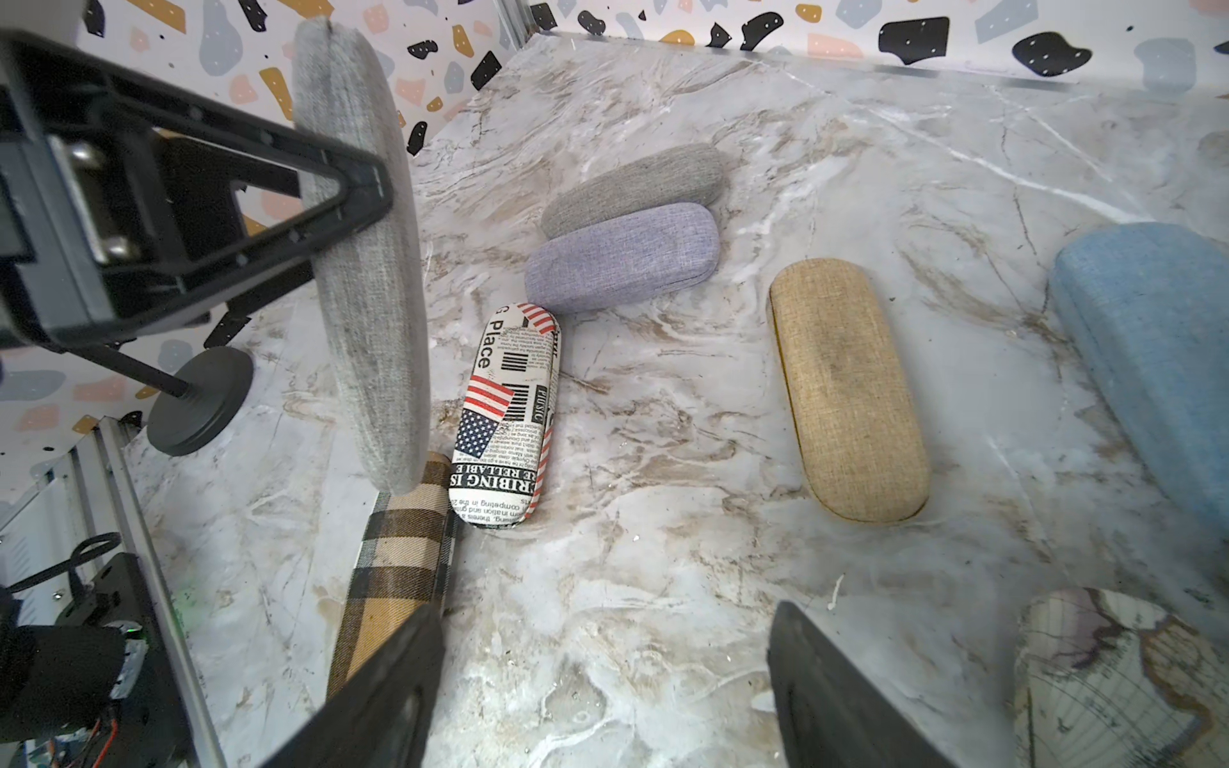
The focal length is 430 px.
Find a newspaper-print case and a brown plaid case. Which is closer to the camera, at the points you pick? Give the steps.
Newspaper-print case: at (501, 452), depth ~ 28.7 cm
Brown plaid case: at (399, 580), depth ~ 25.7 cm
Comparison: 25.7 < 28.7
Answer: brown plaid case
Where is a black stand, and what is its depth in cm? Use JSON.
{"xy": [202, 395], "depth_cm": 43.9}
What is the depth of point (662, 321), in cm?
33.3
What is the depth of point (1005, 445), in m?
0.23
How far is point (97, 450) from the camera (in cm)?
47.0
